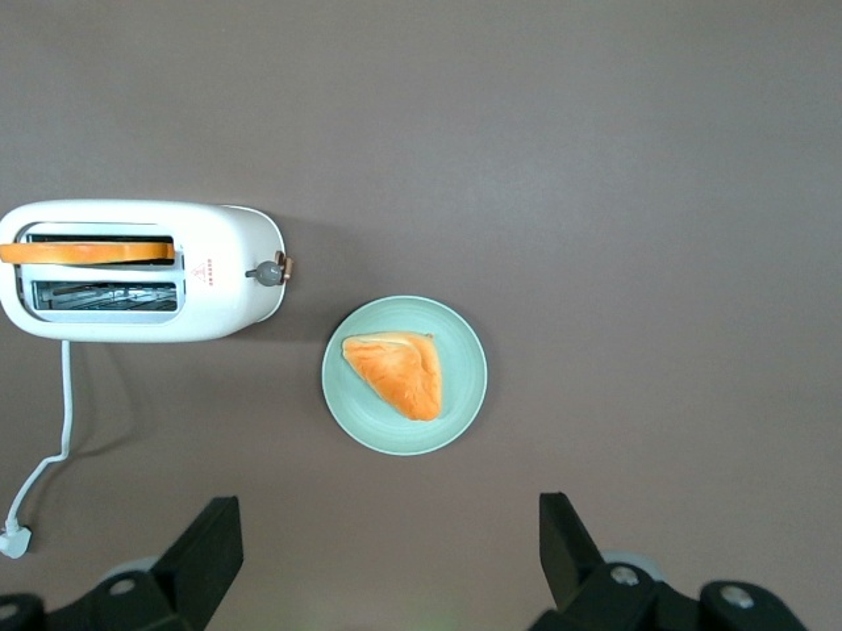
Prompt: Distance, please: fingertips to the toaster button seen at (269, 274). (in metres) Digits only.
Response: 0.367

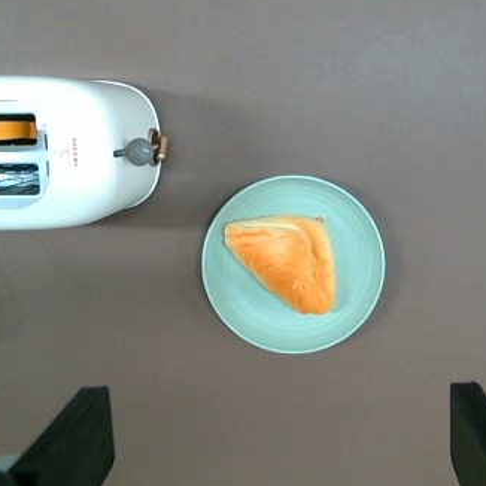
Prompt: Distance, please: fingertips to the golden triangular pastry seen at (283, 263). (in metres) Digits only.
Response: 0.444

